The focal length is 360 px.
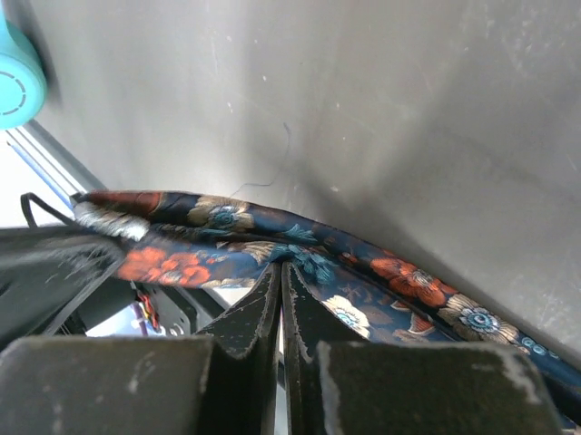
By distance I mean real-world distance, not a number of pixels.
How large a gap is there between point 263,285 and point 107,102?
196mm

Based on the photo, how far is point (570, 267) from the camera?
0.097 meters

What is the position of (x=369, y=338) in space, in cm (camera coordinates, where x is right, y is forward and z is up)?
(3.0, 13.5, -4.5)

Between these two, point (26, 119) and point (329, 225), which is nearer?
point (329, 225)

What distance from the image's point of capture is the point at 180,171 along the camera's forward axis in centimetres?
21.6

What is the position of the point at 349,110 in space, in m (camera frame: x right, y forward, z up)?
(0.020, 0.120, 0.037)

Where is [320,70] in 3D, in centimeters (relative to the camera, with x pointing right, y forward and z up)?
(1.0, 12.0, 5.1)

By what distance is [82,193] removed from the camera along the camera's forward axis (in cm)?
37.1

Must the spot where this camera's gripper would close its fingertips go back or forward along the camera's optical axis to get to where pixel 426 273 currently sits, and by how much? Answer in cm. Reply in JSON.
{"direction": "back", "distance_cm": 2.1}

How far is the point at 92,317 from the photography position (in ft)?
1.031

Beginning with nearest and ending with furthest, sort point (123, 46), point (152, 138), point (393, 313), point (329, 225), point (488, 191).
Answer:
point (488, 191) < point (393, 313) < point (329, 225) < point (123, 46) < point (152, 138)

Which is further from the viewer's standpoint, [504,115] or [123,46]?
[123,46]

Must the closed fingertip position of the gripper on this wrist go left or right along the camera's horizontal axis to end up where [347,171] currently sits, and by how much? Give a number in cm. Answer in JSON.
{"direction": "right", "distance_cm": 2.5}

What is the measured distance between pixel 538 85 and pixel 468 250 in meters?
0.052

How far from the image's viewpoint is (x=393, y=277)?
0.131m

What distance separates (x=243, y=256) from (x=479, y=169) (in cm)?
8.6

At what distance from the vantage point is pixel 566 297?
0.101 metres

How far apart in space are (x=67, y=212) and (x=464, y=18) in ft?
1.566

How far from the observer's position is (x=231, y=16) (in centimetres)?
13.5

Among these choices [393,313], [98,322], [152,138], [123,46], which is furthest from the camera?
[98,322]

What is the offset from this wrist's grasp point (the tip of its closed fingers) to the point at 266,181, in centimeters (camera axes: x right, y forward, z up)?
(-0.7, 1.7, 3.8)

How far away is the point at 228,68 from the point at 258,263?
0.082 meters

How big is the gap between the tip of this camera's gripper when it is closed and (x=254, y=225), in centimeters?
2.2

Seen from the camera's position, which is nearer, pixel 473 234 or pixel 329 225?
pixel 473 234

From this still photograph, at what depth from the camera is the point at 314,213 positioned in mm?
155

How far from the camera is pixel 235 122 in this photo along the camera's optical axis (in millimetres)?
161
